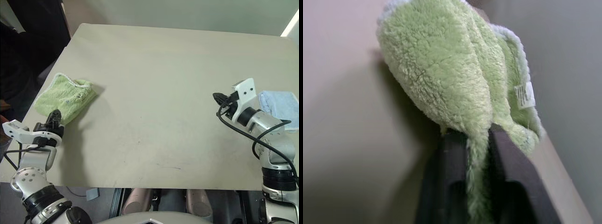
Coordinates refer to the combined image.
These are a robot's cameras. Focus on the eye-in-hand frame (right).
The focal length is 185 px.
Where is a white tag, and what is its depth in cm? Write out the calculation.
Position in the image: (524, 94)
Edges: (522, 85), (527, 107)
Apparent size = √((527 − 522)² + (107 − 85)²) = 23 px
Actual size ≈ 1.7 cm
Depth = focal length × actual size / apparent size = 185 × 1.7 / 23 = 13.7 cm
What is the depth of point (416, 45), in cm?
8.2
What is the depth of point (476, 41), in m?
0.11
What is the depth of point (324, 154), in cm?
8.1
